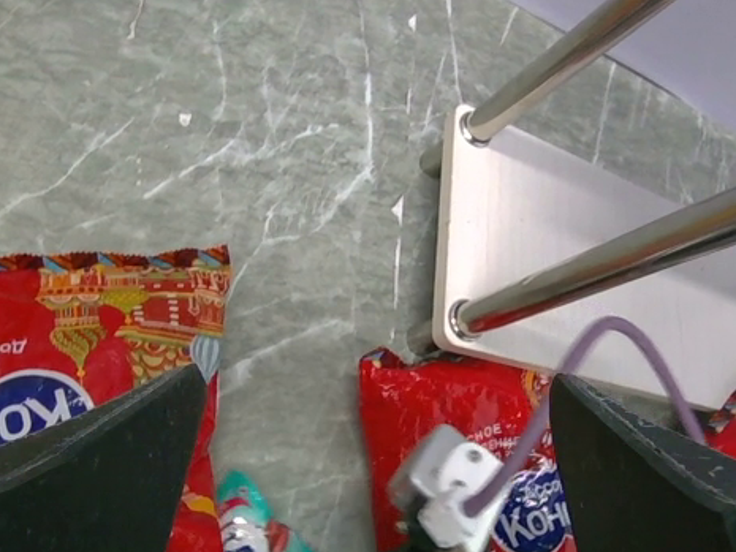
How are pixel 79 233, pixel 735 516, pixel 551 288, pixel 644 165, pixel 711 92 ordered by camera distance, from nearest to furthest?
pixel 735 516 < pixel 551 288 < pixel 79 233 < pixel 644 165 < pixel 711 92

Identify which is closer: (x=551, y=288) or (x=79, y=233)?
(x=551, y=288)

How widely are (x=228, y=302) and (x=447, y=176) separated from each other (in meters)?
0.19

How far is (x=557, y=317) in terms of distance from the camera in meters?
0.48

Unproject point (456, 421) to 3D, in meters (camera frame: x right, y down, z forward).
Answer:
(0.062, 0.101, 0.425)

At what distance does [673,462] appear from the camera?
86 millimetres

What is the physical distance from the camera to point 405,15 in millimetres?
586

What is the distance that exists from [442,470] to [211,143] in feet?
0.97

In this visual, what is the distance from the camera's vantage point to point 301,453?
415mm

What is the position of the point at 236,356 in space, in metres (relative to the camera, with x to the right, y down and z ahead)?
(-0.087, 0.054, 0.415)

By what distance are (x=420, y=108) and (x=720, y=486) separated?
0.51 m

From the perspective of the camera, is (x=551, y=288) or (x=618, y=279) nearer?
(x=618, y=279)

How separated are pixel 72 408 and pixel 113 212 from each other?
6.23 inches

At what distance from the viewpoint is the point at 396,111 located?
1.786 feet

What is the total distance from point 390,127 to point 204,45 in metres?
0.16

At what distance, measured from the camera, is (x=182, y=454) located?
0.450 feet

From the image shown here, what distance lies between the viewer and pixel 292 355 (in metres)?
0.43

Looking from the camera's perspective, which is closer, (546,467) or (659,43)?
(546,467)

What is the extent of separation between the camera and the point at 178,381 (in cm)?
13.5

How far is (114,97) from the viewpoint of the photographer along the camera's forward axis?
430 mm

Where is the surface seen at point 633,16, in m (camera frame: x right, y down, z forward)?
(0.155, -0.151, 0.359)

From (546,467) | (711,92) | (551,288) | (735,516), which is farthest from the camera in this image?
(711,92)

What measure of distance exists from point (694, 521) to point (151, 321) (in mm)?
299
